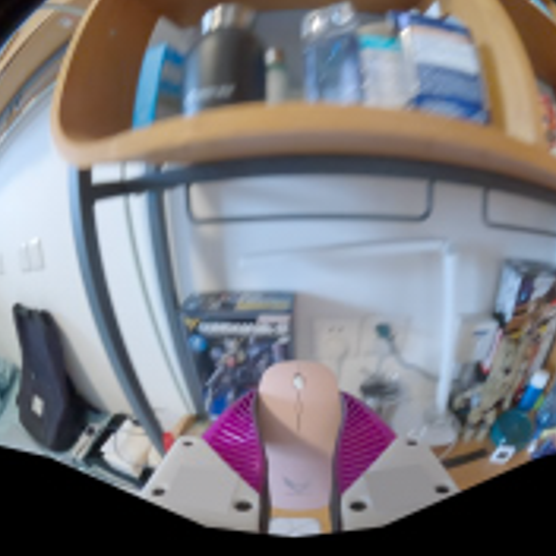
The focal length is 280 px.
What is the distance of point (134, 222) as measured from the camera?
0.492m

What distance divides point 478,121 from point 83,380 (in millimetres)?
1115

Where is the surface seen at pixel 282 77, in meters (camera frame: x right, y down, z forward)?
(0.002, -0.292, 0.323)

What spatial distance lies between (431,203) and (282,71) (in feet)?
0.917

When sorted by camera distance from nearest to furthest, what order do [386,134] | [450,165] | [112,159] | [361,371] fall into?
[386,134]
[112,159]
[450,165]
[361,371]

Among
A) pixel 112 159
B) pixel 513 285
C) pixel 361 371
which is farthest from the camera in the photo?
pixel 361 371

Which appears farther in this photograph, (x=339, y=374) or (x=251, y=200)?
(x=339, y=374)

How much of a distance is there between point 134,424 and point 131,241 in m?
0.477

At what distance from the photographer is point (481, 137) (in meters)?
0.122

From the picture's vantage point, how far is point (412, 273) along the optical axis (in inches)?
18.06

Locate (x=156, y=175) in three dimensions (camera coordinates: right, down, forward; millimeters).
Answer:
(-159, -133, 316)

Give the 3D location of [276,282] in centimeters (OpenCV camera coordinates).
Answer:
(-0.3, 0.8, 49.8)

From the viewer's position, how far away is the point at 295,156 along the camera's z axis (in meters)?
0.290

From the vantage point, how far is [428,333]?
493 millimetres

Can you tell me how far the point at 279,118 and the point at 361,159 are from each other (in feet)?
0.566

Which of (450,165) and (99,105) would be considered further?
(450,165)

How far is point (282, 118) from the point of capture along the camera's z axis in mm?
141

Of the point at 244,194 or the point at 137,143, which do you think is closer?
the point at 137,143

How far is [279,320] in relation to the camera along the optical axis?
0.429 meters

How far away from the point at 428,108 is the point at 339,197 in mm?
275

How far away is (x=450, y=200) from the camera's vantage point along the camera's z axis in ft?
1.329

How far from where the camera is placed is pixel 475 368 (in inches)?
19.66

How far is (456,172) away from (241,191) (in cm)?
33.3
